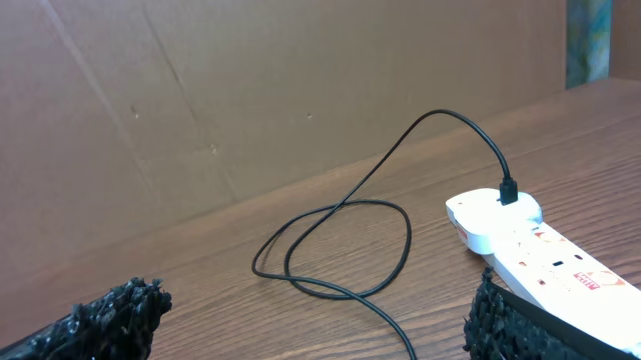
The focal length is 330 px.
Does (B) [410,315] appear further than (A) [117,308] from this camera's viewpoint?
Yes

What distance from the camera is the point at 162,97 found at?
573 mm

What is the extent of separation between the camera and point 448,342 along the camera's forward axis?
261 mm

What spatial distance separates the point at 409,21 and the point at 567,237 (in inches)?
15.97

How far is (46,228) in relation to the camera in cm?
65.8

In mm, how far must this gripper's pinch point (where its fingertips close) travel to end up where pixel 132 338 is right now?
49

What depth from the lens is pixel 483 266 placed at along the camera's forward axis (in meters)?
0.32

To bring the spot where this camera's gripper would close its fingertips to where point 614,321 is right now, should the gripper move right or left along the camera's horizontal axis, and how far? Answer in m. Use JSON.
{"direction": "right", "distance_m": 0.195}

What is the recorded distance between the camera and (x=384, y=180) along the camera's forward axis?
0.53 metres

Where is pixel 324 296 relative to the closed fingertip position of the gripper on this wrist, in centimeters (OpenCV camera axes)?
(0.7, 9.2, 25.4)

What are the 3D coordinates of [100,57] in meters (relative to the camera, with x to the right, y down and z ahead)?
(-0.366, -0.204, 0.543)

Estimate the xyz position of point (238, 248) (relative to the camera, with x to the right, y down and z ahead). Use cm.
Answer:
(-12.0, 10.7, 49.6)

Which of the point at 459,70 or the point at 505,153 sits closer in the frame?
the point at 505,153

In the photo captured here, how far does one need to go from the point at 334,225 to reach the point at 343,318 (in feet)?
0.54

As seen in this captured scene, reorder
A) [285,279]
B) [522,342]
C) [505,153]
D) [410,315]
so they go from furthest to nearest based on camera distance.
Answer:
[505,153] → [285,279] → [410,315] → [522,342]

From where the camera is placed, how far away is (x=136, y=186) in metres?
0.64

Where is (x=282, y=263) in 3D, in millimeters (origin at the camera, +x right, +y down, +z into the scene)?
(-45, 111, 426)

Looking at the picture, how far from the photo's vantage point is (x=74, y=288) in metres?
0.57

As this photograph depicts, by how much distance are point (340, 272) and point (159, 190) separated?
438 millimetres

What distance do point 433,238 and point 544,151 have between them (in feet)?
0.74

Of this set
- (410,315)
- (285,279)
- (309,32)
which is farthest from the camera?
(309,32)

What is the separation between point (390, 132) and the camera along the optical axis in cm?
61.9

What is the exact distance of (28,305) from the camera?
1.857ft

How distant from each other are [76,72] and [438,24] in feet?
2.04

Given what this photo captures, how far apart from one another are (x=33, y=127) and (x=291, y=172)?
0.47 meters

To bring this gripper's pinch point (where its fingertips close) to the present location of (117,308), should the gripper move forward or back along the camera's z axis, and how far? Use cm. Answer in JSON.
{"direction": "back", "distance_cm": 1.9}

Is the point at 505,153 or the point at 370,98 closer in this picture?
the point at 505,153
